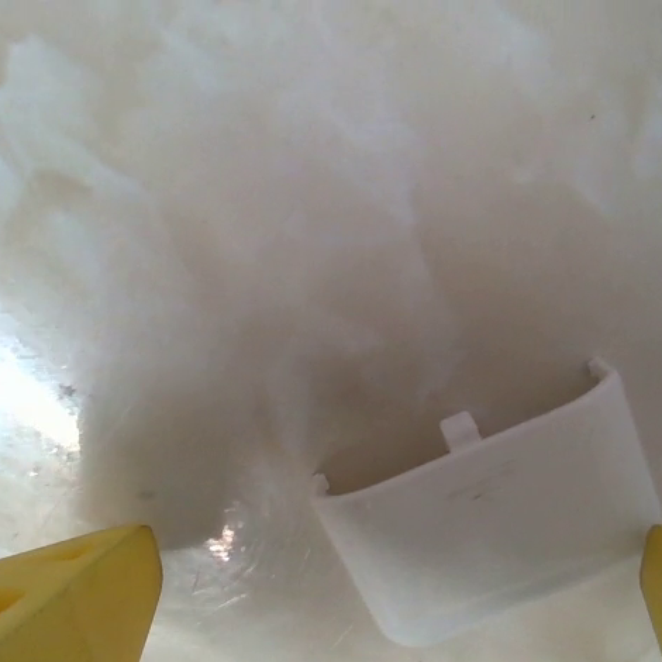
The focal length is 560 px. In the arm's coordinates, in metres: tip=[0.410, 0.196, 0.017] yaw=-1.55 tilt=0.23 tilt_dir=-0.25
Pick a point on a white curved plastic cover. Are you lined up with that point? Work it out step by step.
White curved plastic cover: pixel (528, 507)
Going straight down, the gripper lands at: (401, 546)
Gap right in the image ≈ 0.022 m
Gap up in the image ≈ 0.006 m
Image right, in the arm's axes = (cos(yaw), sin(yaw)) = (cos(-1.55), sin(-1.55)) = (0.021, -1.000)
Image up, in the arm's axes = (-sin(yaw), cos(yaw)) = (1.000, 0.021)
Move = gap right * image right + gap up * image up = 0.022 * (0.021, -1.000) + 0.006 * (1.000, 0.021) = (0.006, -0.022) m
New position = tip + move = (0.410, 0.196) + (0.006, -0.022) = (0.416, 0.174) m
Length of the move = sqrt(0.006^2 + (-0.022)^2) = 0.023 m
Lined up (within 0.02 m)? 0.023 >= 0.02, so no
